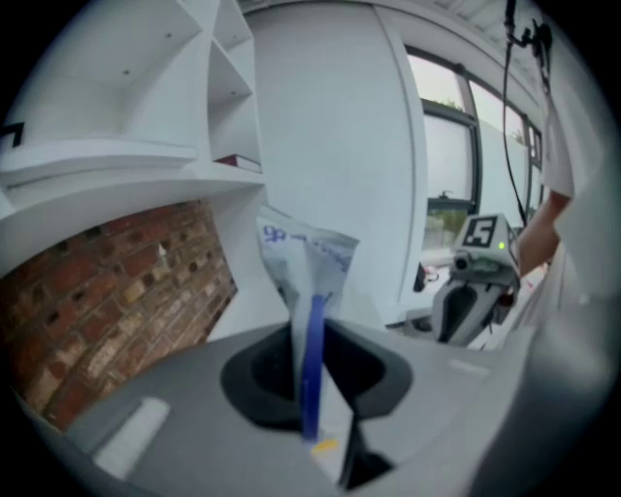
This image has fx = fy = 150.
Tell me if the spot at pixel (294, 142) is farther away than the spot at pixel (399, 316). True or false?
False
Could you check which is nearer to the camera, the spot at pixel (410, 241) or the spot at pixel (296, 150)?
spot at pixel (296, 150)
Depth to the spot at pixel (404, 162), please. Measure in centimeters.
66.4
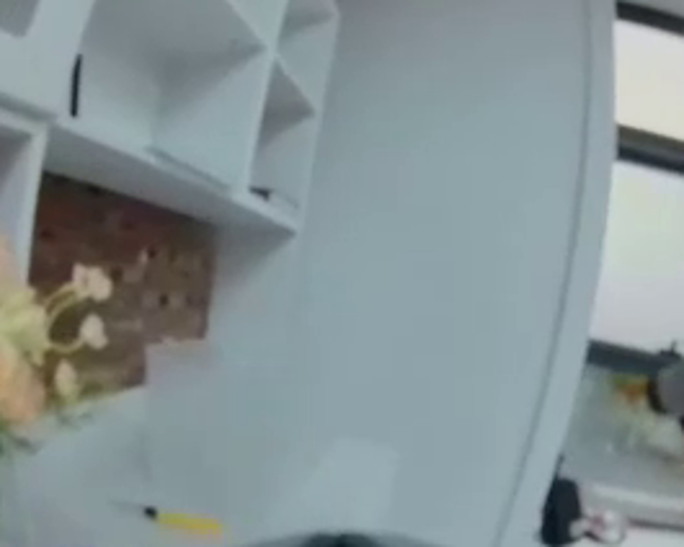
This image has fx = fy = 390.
Tell me if the spot at pixel (478, 421) is farther away than the spot at pixel (138, 89). True or false?
True
Could you check which is nearer to the camera, the spot at pixel (502, 132) or the spot at pixel (112, 81)?
spot at pixel (112, 81)
Depth to the spot at pixel (409, 334), please. Measure in centimeters.
120.1
